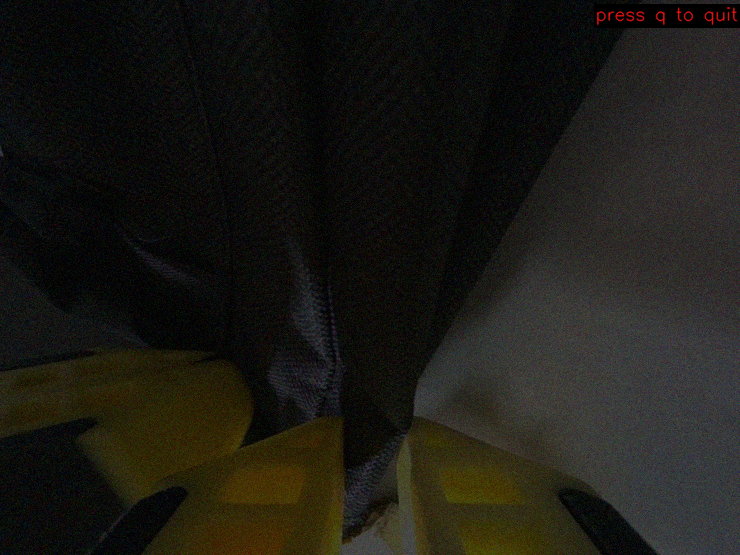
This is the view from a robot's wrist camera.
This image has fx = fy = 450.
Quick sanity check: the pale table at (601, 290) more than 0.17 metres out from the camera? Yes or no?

no

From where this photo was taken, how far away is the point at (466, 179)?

0.062 metres

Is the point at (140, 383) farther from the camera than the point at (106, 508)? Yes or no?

yes

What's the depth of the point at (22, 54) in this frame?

0.082 metres

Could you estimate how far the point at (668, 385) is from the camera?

0.069 metres

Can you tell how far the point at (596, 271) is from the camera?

0.072 metres

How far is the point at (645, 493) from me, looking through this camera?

0.077 metres

